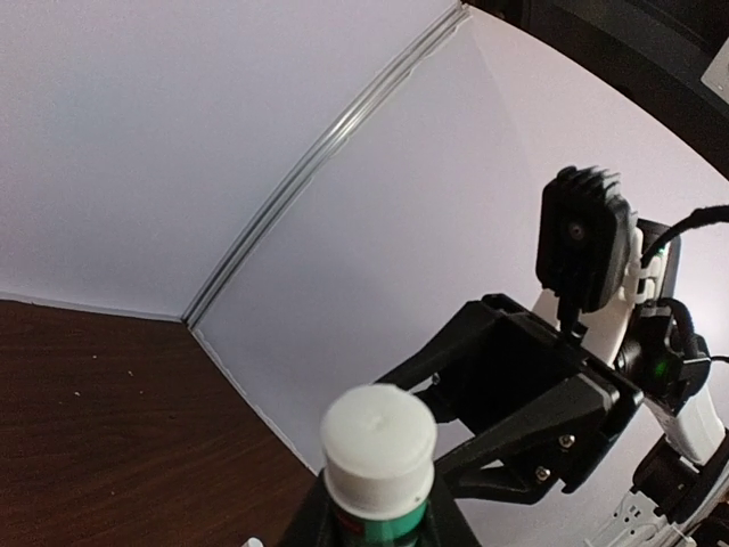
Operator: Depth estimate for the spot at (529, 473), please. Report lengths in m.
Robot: Somewhere near 0.146 m.
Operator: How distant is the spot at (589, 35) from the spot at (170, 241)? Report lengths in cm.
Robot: About 293.6 cm.
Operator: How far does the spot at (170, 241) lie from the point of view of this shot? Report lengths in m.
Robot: It's about 0.602 m away.
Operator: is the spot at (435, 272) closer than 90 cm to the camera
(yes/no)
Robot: yes
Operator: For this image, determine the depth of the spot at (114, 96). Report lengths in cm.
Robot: 36.2 cm, roughly.
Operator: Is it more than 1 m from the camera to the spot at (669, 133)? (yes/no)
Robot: no
